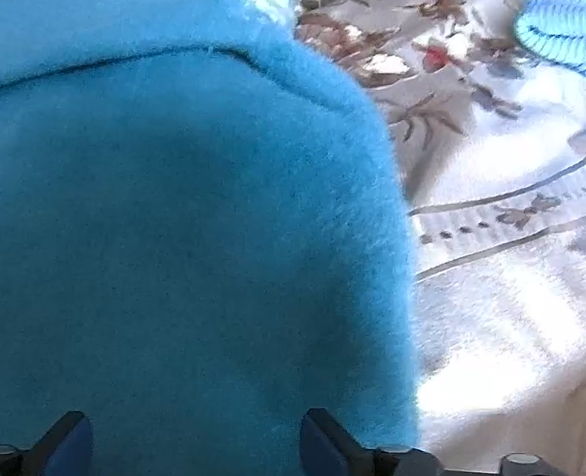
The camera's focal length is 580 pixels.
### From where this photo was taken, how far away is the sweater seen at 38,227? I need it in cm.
roughly 22.0 cm

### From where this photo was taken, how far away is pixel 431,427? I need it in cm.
roughly 18.0 cm

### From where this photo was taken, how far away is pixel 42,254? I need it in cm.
roughly 21.0 cm

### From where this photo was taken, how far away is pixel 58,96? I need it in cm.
roughly 27.9 cm

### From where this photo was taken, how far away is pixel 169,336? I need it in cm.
roughly 18.8 cm

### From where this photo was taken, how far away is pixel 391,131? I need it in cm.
roughly 28.9 cm

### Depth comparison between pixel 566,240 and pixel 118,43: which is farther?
pixel 118,43

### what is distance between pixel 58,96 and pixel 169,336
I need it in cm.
roughly 16.2 cm

